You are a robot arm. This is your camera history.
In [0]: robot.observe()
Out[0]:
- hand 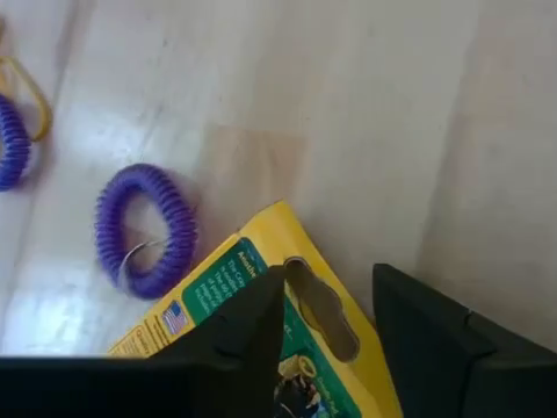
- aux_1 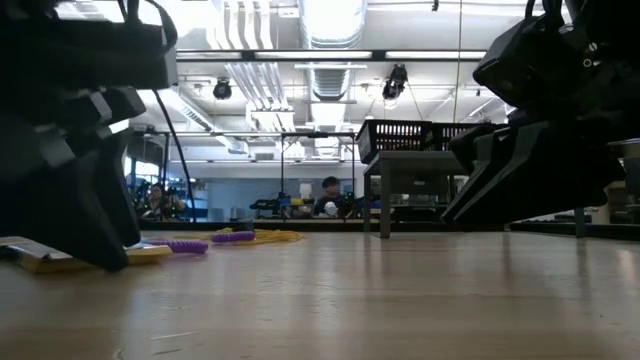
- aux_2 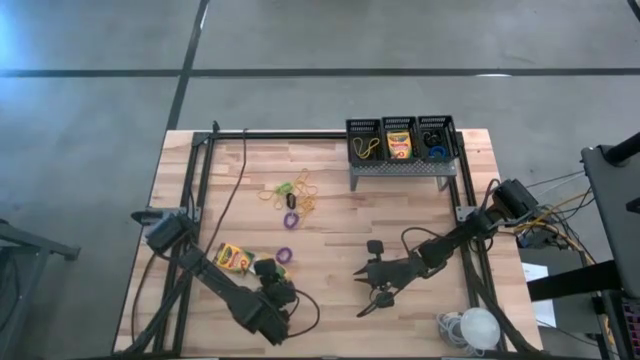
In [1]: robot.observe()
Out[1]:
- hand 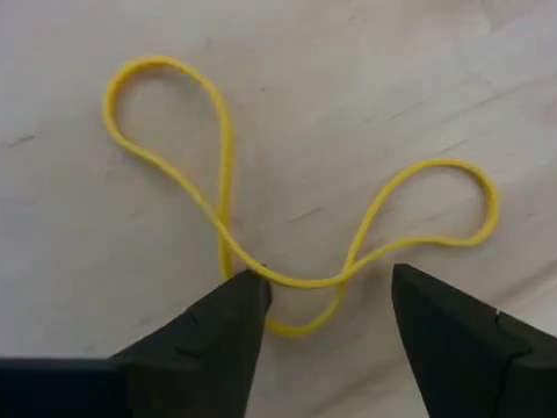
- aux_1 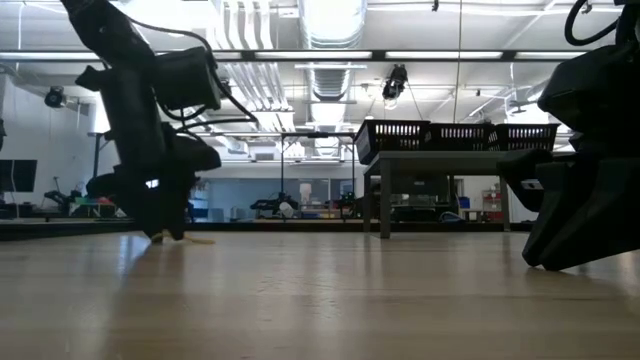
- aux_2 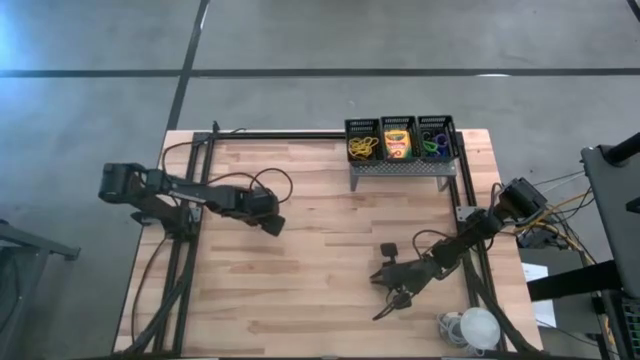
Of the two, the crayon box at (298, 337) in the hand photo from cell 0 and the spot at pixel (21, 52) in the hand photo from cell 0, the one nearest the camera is the crayon box at (298, 337) in the hand photo from cell 0.
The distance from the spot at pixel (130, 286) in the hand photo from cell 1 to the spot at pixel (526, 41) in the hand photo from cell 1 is 12.8 cm.
